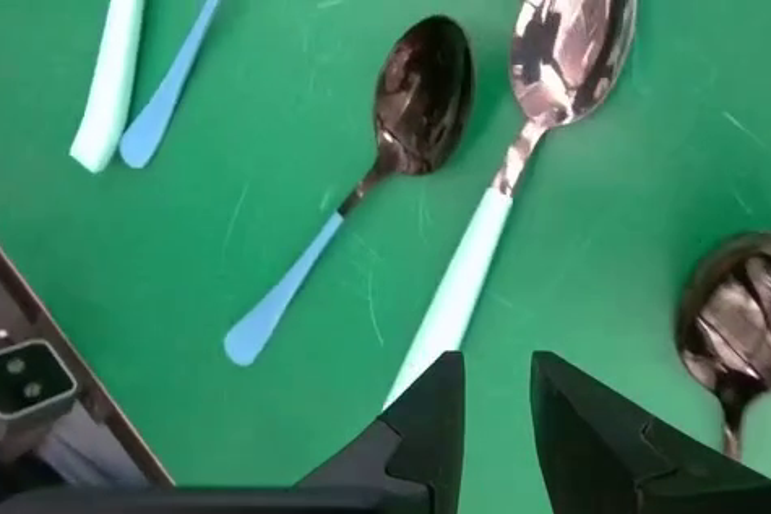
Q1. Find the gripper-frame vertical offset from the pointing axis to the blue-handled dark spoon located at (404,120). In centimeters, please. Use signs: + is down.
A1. -4.6

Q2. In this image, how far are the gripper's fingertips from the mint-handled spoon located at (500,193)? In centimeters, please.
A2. 9.9

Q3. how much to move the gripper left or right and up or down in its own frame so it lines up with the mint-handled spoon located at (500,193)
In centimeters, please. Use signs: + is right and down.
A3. 0.5, -2.1

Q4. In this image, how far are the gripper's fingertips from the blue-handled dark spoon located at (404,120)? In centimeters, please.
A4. 12.0

